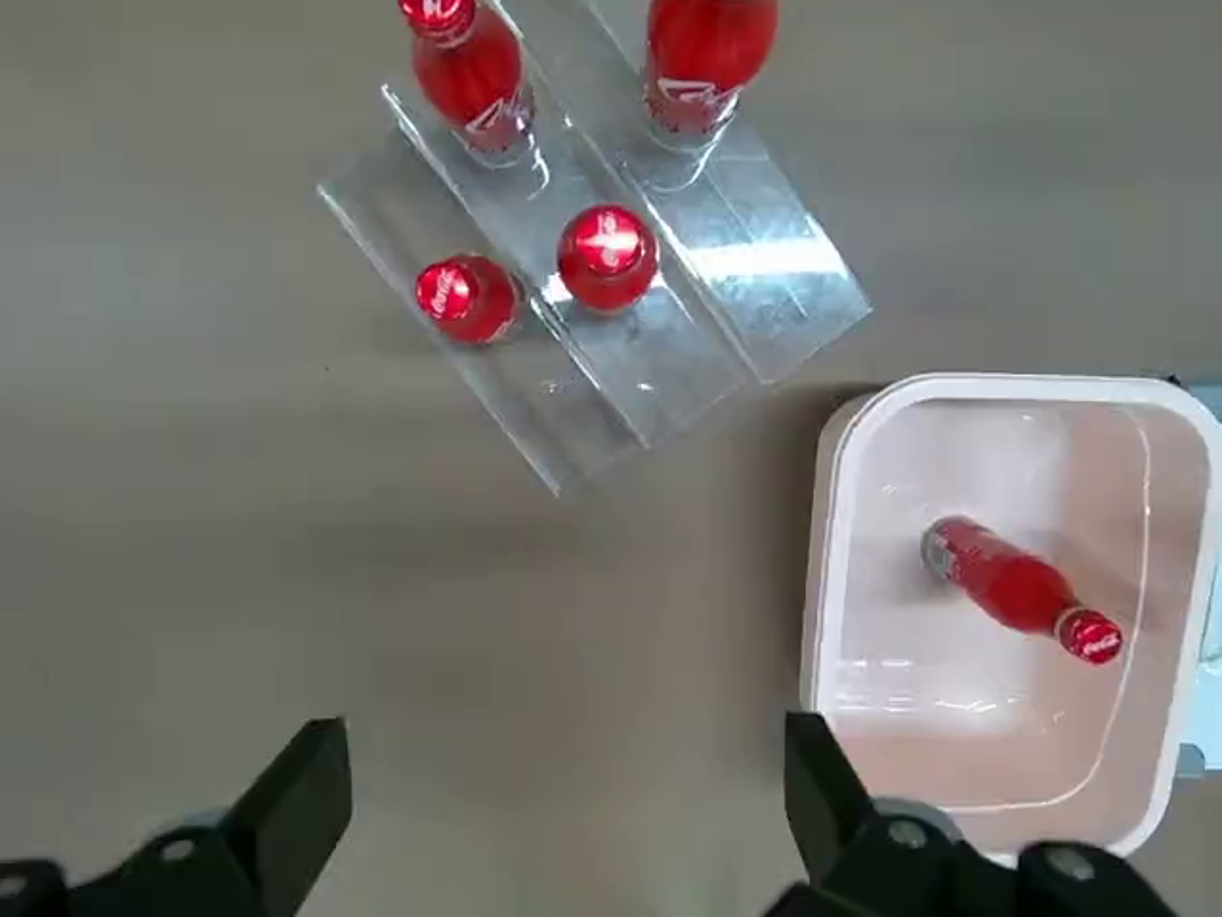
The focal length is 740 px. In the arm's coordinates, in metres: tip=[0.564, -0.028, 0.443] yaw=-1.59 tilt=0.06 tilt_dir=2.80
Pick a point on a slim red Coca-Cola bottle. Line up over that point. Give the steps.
Slim red Coca-Cola bottle: pixel (711, 46)
Going straight down, the gripper lands at: (614, 439)
Error right in the image ≈ 0.043 m
Error up in the image ≈ 0.188 m
Image right, in the arm's axes = (cos(yaw), sin(yaw)) = (cos(-1.59), sin(-1.59)) = (-0.019, -1.000)
Image up, in the arm's axes = (-sin(yaw), cos(yaw)) = (1.000, -0.019)
Move = error right × image right + error up × image up = 0.043 × (-0.019, -1.000) + 0.188 × (1.000, -0.019) = (0.187, -0.047) m
Goal = tip + move = (0.564, -0.028) + (0.187, -0.047) = (0.751, -0.075) m
Length of the move = √(0.187² + (-0.047)²) = 0.193 m
Lined up already (within 0.02 m)? 0.193 ≥ 0.02, so no
